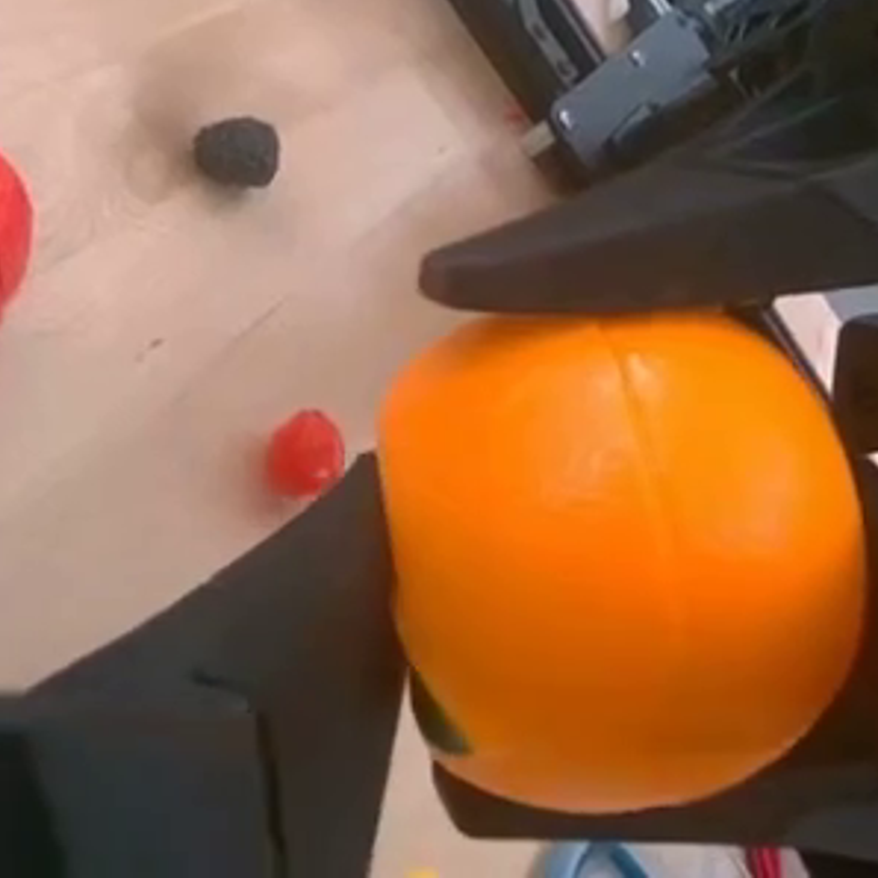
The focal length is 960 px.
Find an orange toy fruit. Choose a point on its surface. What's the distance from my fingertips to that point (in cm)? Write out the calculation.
Where the fingertips would meet: at (600, 508), depth ≈ 10.9 cm
Orange toy fruit: at (623, 511), depth ≈ 8.2 cm
Ahead = object depth - fingertip depth = 8.2 - 10.9 = -2.7 cm
Right of the fingertips ≈ -0.1 cm
Down from the fingertips ≈ -0.4 cm
Straight-line distance = √(ahead² + right² + down²) = √((-2.7)² + (-0.1)² + (-0.4)²) = 2.7 cm
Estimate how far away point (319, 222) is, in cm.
34.4
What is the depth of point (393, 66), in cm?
40.5
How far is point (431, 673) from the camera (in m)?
0.086
